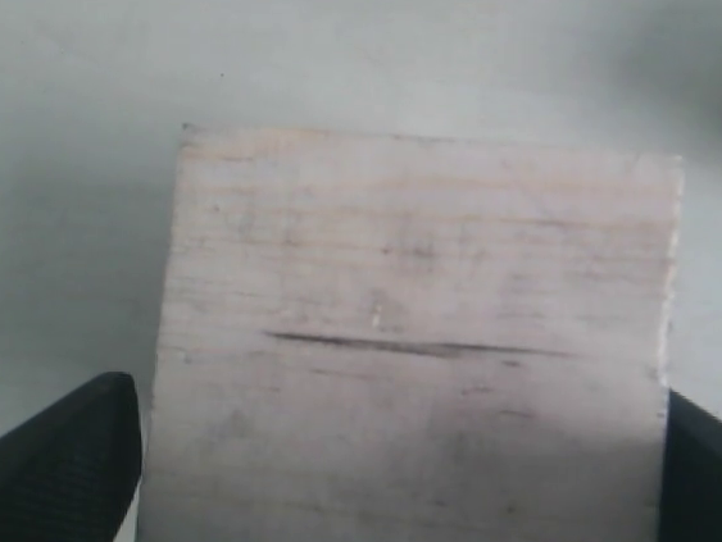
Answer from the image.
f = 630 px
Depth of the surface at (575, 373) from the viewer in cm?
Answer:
around 9.6 cm
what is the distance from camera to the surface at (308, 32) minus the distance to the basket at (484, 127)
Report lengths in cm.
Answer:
I don't see the basket anywhere in the frame.
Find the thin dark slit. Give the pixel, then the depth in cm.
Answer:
(413, 346), 9.8 cm
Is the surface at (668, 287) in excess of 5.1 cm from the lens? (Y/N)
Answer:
Y
